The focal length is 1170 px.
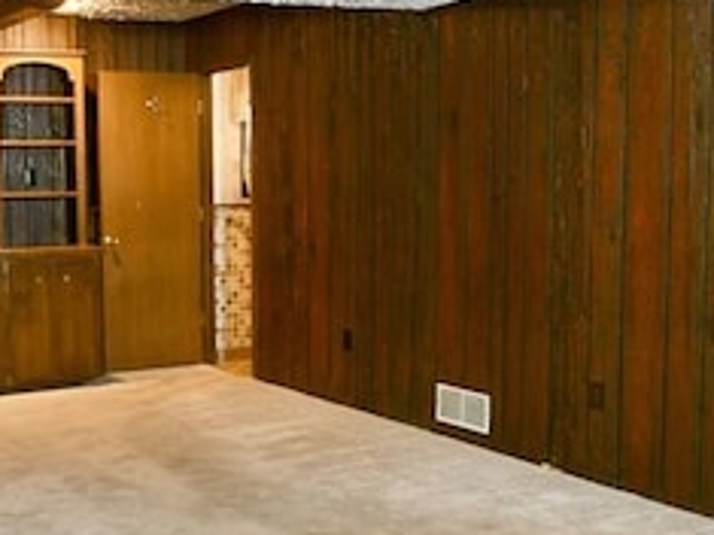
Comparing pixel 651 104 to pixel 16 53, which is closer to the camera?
pixel 651 104

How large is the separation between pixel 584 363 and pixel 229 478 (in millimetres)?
1548

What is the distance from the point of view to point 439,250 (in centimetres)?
581

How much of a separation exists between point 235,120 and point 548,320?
400 centimetres

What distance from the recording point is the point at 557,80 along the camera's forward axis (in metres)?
5.08

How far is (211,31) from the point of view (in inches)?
302

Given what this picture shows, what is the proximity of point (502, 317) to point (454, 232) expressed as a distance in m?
0.51

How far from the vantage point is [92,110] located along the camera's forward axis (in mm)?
7761

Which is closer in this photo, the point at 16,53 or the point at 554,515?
the point at 554,515

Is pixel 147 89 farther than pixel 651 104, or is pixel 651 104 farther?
pixel 147 89

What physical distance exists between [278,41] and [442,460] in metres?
2.93

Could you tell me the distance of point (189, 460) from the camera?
5.23 metres

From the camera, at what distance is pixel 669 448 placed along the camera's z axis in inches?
185

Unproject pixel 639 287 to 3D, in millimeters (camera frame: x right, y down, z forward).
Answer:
(1071, 79, 4779)

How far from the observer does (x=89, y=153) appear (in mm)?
7695

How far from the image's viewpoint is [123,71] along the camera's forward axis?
7.57 meters

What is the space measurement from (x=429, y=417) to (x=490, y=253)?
943 mm

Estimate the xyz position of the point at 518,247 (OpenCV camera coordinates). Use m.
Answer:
(0.69, -0.09, 5.34)

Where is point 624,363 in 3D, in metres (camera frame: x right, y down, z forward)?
(1.03, 0.38, 4.86)

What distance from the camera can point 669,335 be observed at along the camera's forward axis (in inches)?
184

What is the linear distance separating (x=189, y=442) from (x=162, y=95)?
2821mm
